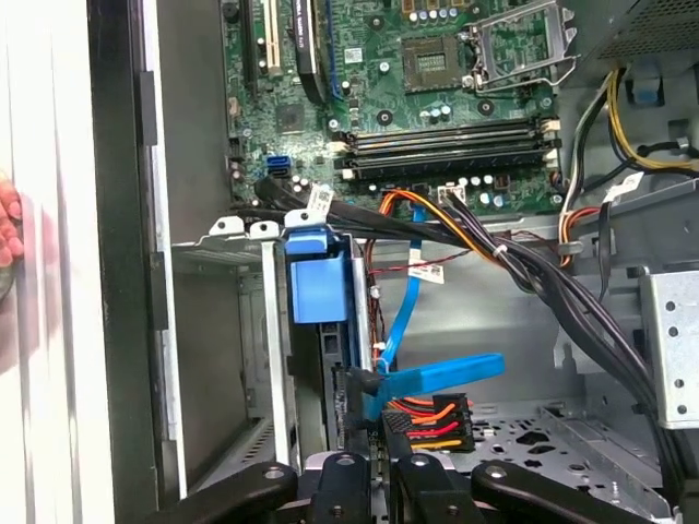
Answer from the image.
1. Estimate the distance between the camera and the surface at (476, 341). (Unit: centimetres)
33.0 cm
2. what is distance of the surface at (603, 18) to the camera
(Unit: centimetres)
25.8 cm
3. What's the camera's distance to the surface at (655, 132) in centimetres?
31.8 cm
